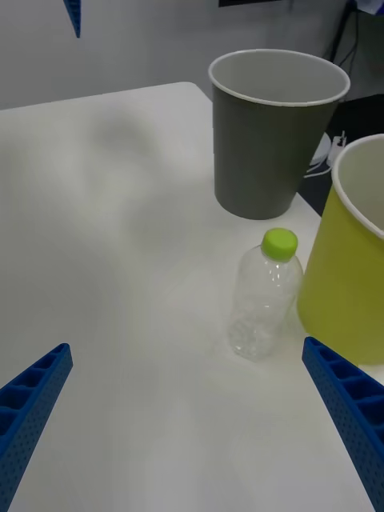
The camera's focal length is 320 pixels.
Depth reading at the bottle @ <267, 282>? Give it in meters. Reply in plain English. About 0.299 metres.
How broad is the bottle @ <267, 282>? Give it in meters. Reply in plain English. Something like 0.060 metres.
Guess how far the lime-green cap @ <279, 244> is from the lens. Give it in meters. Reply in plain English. It's 0.278 metres away.
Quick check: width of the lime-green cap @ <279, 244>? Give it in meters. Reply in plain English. I'd estimate 0.030 metres.
